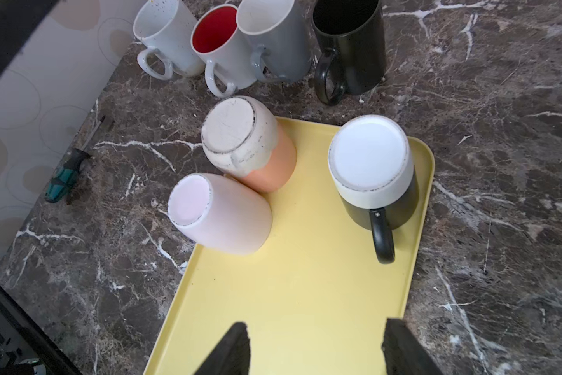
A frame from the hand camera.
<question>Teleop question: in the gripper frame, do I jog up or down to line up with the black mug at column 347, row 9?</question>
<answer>up</answer>
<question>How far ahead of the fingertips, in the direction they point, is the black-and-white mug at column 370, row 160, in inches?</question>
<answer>5</answer>
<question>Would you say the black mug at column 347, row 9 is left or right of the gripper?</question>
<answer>right</answer>
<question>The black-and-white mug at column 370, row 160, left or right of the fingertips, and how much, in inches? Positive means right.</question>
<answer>2</answer>
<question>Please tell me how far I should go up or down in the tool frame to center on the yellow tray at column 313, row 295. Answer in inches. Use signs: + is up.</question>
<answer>-6</answer>
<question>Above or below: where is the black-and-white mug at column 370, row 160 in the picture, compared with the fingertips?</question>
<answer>above</answer>
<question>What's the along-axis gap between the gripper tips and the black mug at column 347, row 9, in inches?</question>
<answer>13</answer>
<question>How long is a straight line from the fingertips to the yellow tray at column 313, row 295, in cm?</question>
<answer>21</answer>
